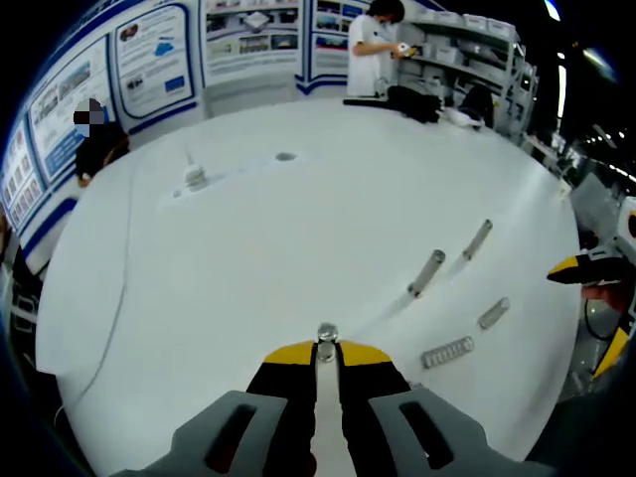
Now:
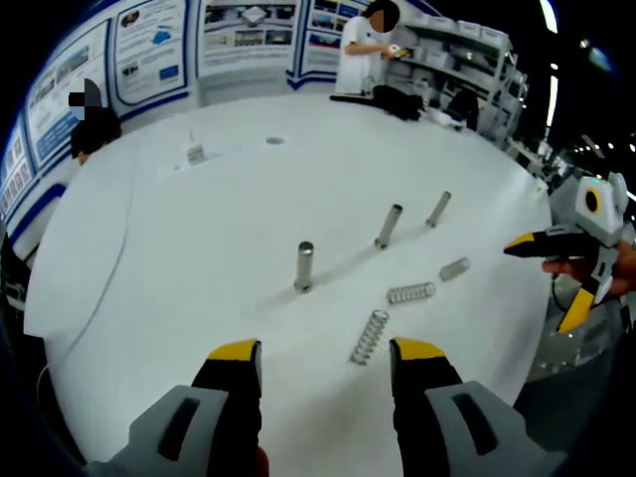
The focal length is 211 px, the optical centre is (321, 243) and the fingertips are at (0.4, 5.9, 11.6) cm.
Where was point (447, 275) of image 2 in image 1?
[487, 323]
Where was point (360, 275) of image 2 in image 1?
[390, 335]
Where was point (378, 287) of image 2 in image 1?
[410, 349]
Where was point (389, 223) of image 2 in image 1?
[427, 271]
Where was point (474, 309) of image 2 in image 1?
[511, 356]
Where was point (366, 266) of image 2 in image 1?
[397, 320]
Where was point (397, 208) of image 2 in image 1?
[438, 255]
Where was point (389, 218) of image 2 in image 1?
[427, 266]
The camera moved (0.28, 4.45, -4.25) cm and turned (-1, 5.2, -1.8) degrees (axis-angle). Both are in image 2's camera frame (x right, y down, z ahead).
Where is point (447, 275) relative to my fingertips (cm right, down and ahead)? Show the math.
Match in image 1: (487, 323)
Lens distortion: too large to triangulate
Depth ≈ 21.4 cm
Right of the camera ≈ 14.8 cm
Down from the camera ≈ 3.8 cm
From the fingertips = (right, down, depth) − fingertips = (14.8, 3.8, 21.4) − (0.4, 5.9, 11.6) = (14.4, -2.1, 9.8) cm
Between the fingers? no
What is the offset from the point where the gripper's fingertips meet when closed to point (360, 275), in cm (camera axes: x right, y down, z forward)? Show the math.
Match in image 1: (390, 335)
Lens distortion: too large to triangulate
Depth ≈ 21.0 cm
Right of the camera = (x − centre x) × depth / focal length = (360 − 321) × 21.0 / 211 = 3.9 cm
Down from the camera = (y − centre y) × depth / focal length = (275 − 243) × 21.0 / 211 = 3.2 cm
From the fingertips = (right, down, depth) − fingertips = (3.9, 3.2, 21.0) − (0.4, 5.9, 11.6) = (3.5, -2.7, 9.4) cm
Between the fingers? no
